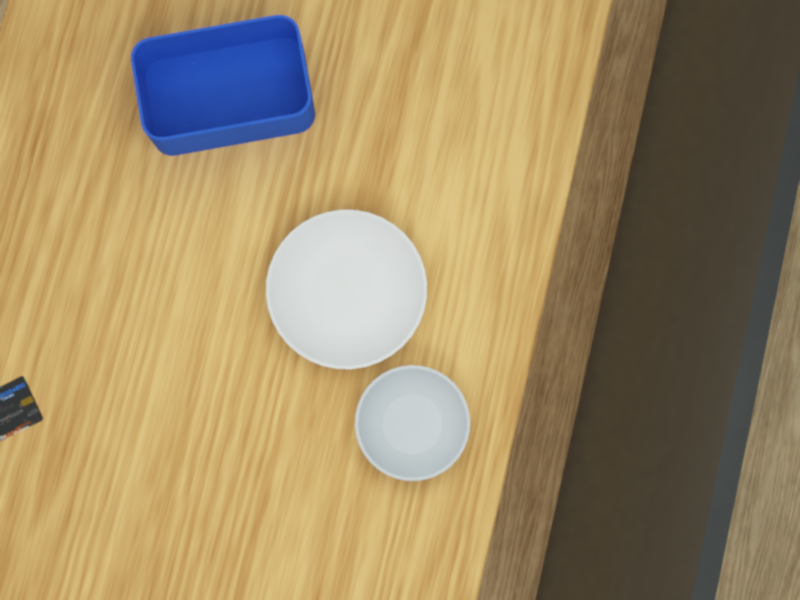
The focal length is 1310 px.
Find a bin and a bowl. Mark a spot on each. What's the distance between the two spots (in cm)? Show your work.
Bin: pixel (223, 85), depth ≈ 146.0 cm
Bowl: pixel (412, 423), depth ≈ 140.6 cm
Offset in the image plane ≈ 42.5 cm
Depth offset = 146.0 - 140.6 = 5.4 cm
Total distance = √(offset in the image plane² + depth offset²) = √(42.5² + 5.4²) = 42.8 cm
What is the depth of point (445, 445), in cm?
139.6
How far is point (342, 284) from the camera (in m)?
1.428
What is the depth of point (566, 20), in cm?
147.2
